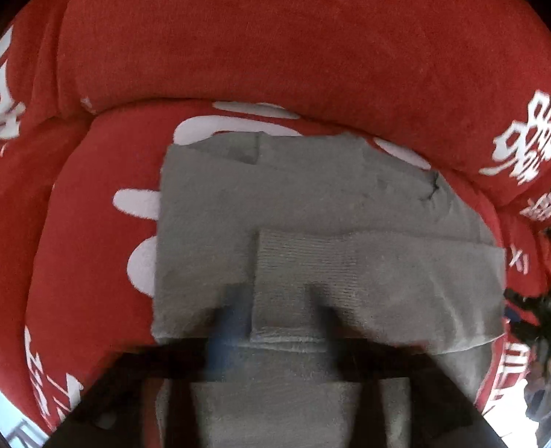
Input: Tell me the distance from the viewpoint to the raised red backrest @ 274,47. No need to be exact.
Output: 140 mm
Input: What is the distance between the camera and the grey garment @ 310,215? No need to be exact.
Output: 182 mm
Input: Compute the depth of the red cushion @ 90,237 in camera coordinates. No need to be exact.
Output: 152 mm
Input: please estimate depth for point 149,309
No need to be exact.
Output: 141 mm
